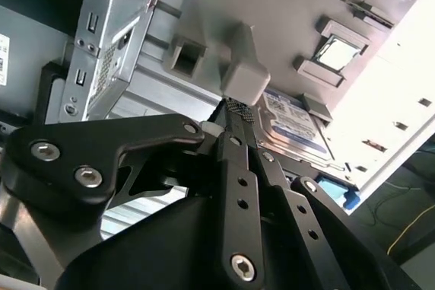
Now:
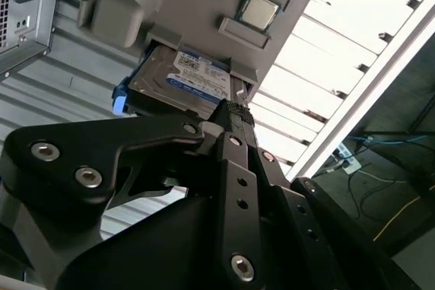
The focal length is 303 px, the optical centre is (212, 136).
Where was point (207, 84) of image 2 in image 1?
[300, 128]
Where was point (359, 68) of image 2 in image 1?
[420, 101]
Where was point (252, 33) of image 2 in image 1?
[328, 73]
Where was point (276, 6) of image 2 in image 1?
[354, 50]
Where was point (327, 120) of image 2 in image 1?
[385, 149]
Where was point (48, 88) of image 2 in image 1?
hidden
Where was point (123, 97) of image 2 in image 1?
hidden
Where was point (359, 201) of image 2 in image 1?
[373, 207]
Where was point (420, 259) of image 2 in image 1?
[434, 265]
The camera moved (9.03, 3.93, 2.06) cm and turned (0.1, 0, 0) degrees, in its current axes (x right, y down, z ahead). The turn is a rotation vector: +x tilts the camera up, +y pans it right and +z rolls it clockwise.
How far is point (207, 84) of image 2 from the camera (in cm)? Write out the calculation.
Match in image 1: (300, 128)
Lens distortion: small
With the camera's turn undone = (300, 128) rotated by (-0.1, 0, 0) degrees = (300, 129)
Parallax in x = 300 - 207 = 93 px
Pixels from centre = 300 - 212 = 88 px
Depth = (focal length * move right - pixels from centre * move ahead) / parallax = (303 * 9.03 - 88 * 2.06) / 93 = (2736.09 - 181.28) / 93 = 2554.81 / 93 = 27.5 cm
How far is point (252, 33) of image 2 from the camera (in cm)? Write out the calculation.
Match in image 1: (328, 73)
Lens distortion: small
With the camera's turn undone = (328, 73) rotated by (-0.1, 0, 0) degrees = (328, 74)
Parallax in x = 328 - 252 = 76 px
Pixels from centre = 328 - 212 = 116 px
Depth = (focal length * move right - pixels from centre * move ahead) / parallax = (303 * 9.03 - 116 * 2.06) / 76 = (2736.09 - 238.96) / 76 = 2497.13 / 76 = 32.9 cm
